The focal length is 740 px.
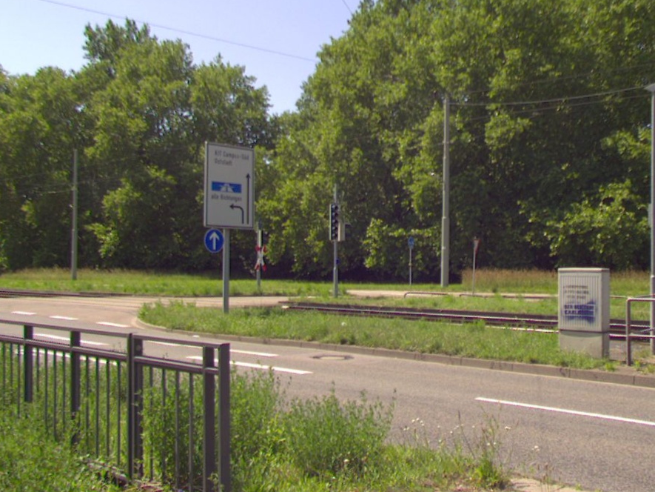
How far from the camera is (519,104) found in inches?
1871

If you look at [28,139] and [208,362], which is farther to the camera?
[28,139]

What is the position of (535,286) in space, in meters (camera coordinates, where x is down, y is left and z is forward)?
(2.05, -10.91, 38.02)

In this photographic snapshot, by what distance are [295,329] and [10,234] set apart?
64.9 metres

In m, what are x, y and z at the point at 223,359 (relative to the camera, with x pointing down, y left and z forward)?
(1.98, 1.84, 13.36)

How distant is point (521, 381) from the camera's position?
35.0ft

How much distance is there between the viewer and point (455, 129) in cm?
4669

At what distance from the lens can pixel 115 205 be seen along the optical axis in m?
68.5

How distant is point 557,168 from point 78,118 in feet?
170

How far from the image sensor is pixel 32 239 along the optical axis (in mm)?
75676

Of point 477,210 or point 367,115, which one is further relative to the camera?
point 367,115

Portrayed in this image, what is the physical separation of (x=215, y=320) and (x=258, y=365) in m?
6.27

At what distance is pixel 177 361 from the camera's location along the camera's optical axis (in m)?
12.7

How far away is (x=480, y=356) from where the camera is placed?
12417mm

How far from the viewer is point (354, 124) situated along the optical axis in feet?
177

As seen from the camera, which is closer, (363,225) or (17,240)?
(363,225)

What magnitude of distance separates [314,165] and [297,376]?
50147 millimetres

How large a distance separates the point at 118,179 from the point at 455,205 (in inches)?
1483

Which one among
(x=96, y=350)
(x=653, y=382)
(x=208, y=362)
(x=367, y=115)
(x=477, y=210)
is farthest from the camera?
(x=367, y=115)

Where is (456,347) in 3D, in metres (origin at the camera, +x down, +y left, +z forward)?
(1.74, -2.30, 12.97)

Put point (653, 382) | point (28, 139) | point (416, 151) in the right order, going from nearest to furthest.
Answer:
point (653, 382) → point (416, 151) → point (28, 139)

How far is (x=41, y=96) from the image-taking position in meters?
76.2

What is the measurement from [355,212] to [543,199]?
68.0ft
